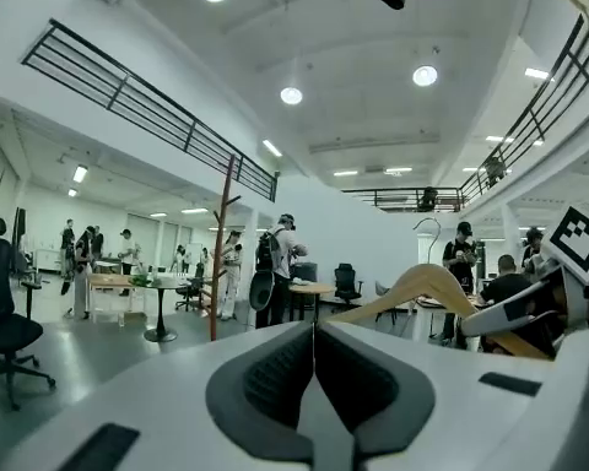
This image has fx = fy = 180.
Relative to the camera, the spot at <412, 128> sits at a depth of 526cm.
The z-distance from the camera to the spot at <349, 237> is 470cm.
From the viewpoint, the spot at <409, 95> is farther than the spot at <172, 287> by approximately 196cm.
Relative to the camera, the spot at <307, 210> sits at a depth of 538cm.
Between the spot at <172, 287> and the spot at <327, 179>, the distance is 909cm.
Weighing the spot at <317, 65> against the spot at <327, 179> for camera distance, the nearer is the spot at <317, 65>.
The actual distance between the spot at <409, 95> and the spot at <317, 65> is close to 279cm.
